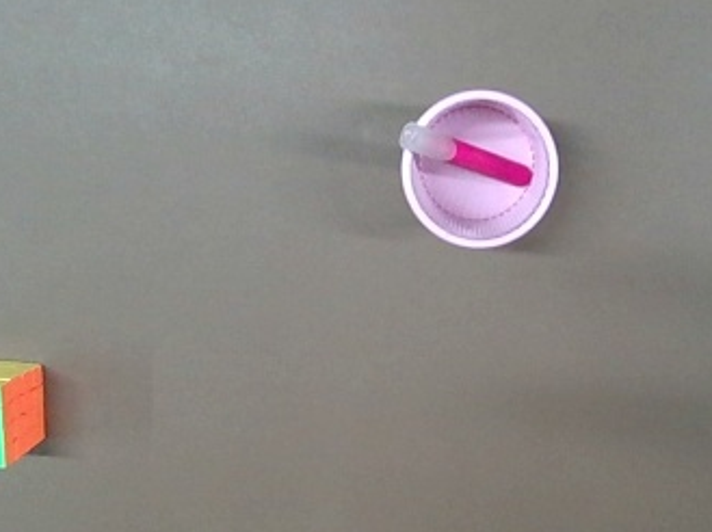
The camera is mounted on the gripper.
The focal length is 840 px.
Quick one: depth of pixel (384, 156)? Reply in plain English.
Looks like 58.6 cm.
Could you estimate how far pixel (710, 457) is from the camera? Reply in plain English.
It's 59.0 cm away.
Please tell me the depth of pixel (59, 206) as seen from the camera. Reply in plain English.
61.9 cm, roughly.
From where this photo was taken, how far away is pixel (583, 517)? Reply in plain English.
Approximately 60.9 cm.
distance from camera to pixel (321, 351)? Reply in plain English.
I'd estimate 61.3 cm.
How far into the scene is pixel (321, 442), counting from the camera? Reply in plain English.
62.4 cm from the camera.
